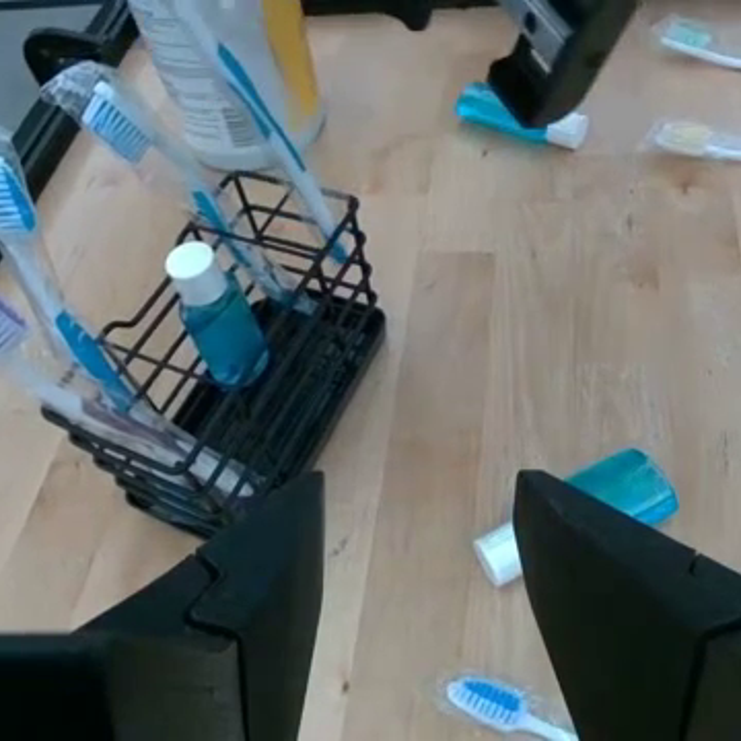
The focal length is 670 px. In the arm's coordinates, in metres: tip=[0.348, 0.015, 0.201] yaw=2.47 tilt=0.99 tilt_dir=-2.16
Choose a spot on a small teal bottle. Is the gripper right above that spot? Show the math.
Small teal bottle: at (219, 320)
Spot straight below the gripper: (446, 718)
Error right in the image ≈ -0.093 m
Error up in the image ≈ 0.164 m
Image right, in the arm's axes = (cos(yaw), sin(yaw)) = (cos(2.47), sin(2.47)) = (-0.783, 0.622)
Image up, in the arm's axes = (-sin(yaw), cos(yaw)) = (-0.622, -0.783)
Move = error right * image right + error up * image up = -0.093 * (-0.783, 0.622) + 0.164 * (-0.622, -0.783) = (-0.029, -0.186) m
Goal = tip + move = (0.348, 0.015) + (-0.029, -0.186) = (0.319, -0.171) m
Distance to move = sqrt((-0.029)^2 + (-0.186)^2) = 0.188 m
Lined up (within 0.02 m)? 0.188 >= 0.02, so no
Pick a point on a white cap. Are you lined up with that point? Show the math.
White cap: at (196, 274)
Spot straight below the gripper: (446, 718)
Error right in the image ≈ -0.094 m
Error up in the image ≈ 0.163 m
Image right, in the arm's axes = (cos(yaw), sin(yaw)) = (cos(2.47), sin(2.47)) = (-0.783, 0.622)
Image up, in the arm's axes = (-sin(yaw), cos(yaw)) = (-0.622, -0.783)
Move = error right * image right + error up * image up = -0.094 * (-0.783, 0.622) + 0.163 * (-0.622, -0.783) = (-0.028, -0.186) m
Goal = tip + move = (0.348, 0.015) + (-0.028, -0.186) = (0.320, -0.171) m
Distance to move = sqrt((-0.028)^2 + (-0.186)^2) = 0.188 m
Lined up (within 0.02 m)? 0.188 >= 0.02, so no
